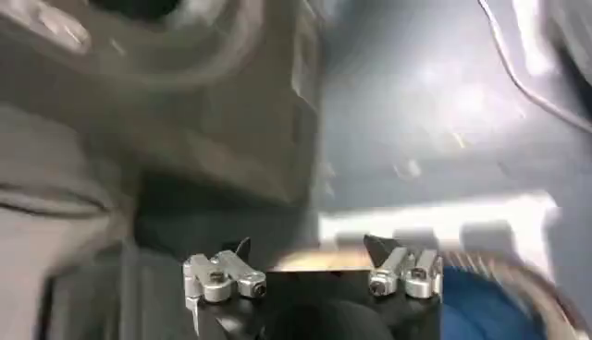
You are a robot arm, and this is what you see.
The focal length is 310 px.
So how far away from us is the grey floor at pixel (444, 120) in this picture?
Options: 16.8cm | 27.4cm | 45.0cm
45.0cm

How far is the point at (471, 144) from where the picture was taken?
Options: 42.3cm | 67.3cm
42.3cm

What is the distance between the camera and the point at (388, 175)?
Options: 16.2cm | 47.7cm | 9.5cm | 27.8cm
47.7cm

